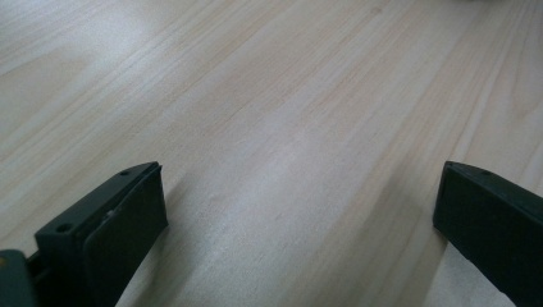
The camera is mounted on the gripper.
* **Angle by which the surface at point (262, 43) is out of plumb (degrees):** 90 degrees
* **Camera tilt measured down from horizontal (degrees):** 66 degrees
